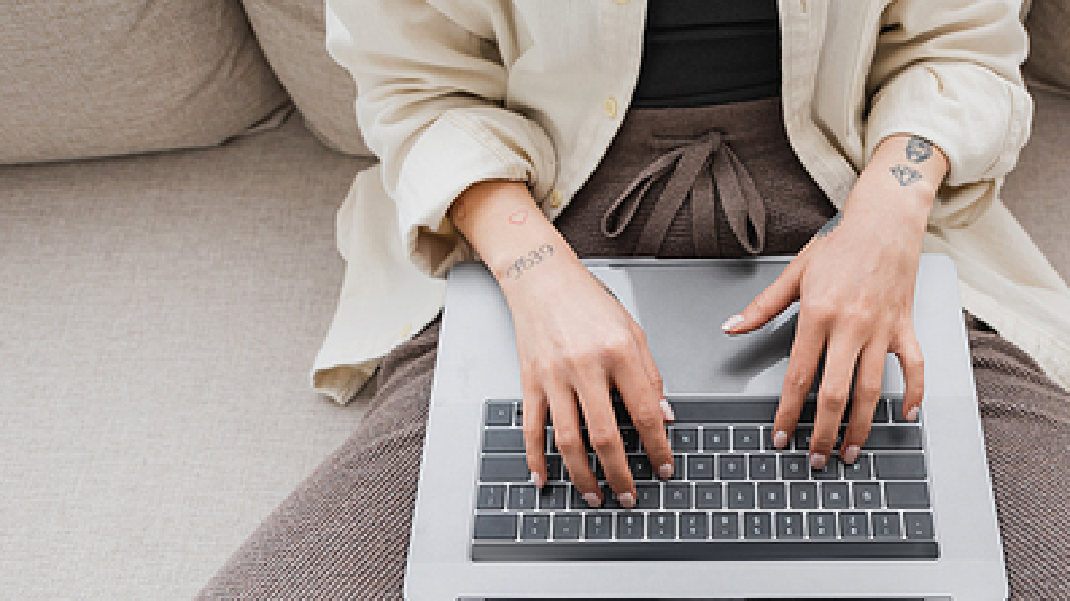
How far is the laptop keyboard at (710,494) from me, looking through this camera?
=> Roughly 701 millimeters from the viewpoint.
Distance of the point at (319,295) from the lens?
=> I'd estimate 1006 millimeters.
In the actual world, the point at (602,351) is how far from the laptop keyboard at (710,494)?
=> Just about 108 millimeters.
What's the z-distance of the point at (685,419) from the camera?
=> Roughly 723 millimeters.
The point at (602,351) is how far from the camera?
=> I'd say 698 millimeters.
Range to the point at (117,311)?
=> Its depth is about 987 millimeters.
